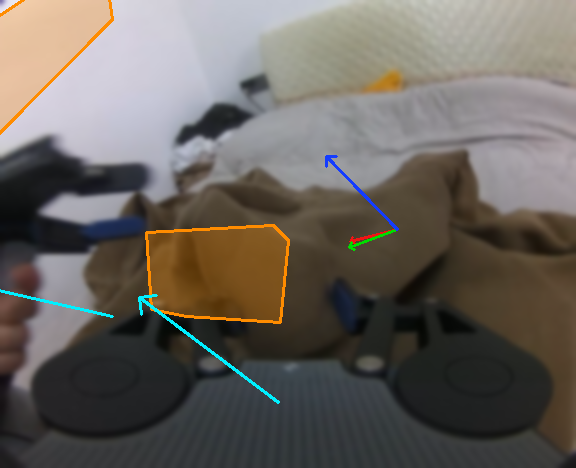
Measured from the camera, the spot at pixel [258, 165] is 828 mm away.
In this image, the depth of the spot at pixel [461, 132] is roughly 541 mm.
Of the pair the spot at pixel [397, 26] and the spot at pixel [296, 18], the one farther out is the spot at pixel [296, 18].
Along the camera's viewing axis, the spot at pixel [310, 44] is 954 mm out.
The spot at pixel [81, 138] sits 914 mm from the camera.
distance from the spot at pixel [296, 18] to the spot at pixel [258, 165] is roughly 807 mm
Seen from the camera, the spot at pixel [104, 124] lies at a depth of 1006 mm.
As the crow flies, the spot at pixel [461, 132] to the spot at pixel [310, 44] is 769 mm.
